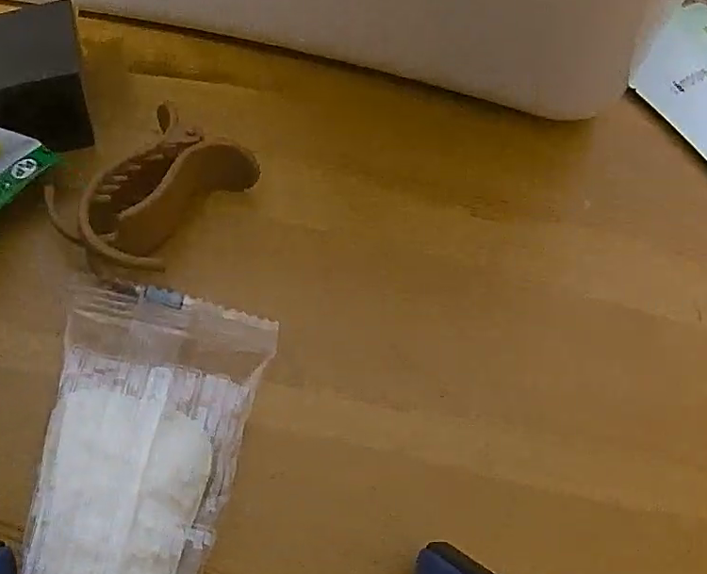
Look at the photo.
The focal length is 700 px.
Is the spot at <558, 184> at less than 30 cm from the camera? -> Yes
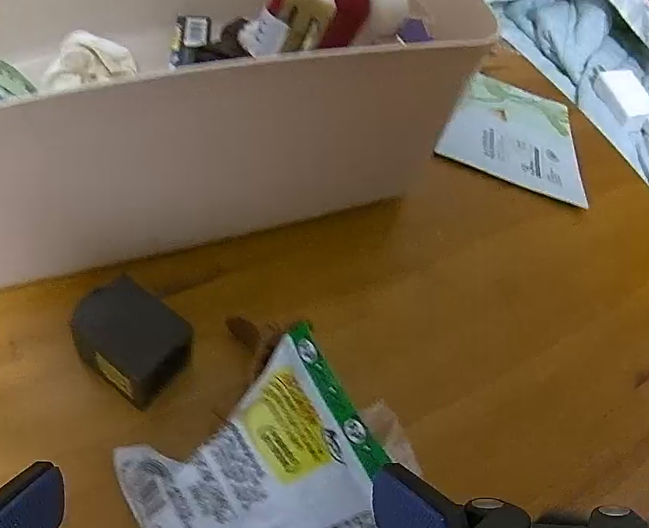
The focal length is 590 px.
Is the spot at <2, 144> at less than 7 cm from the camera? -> No
